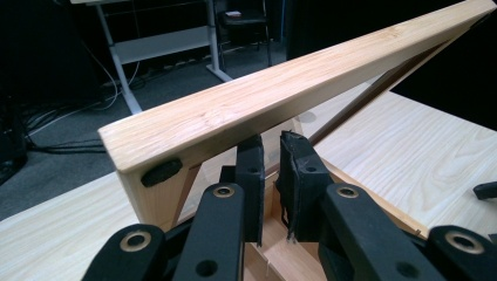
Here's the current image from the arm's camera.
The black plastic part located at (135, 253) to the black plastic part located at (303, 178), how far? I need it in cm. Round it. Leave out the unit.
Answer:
6
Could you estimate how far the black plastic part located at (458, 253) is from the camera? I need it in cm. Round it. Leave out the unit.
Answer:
6
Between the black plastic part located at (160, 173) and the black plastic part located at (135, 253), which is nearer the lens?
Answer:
black plastic part located at (135, 253)
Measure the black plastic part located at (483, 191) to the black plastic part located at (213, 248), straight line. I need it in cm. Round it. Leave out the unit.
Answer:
45
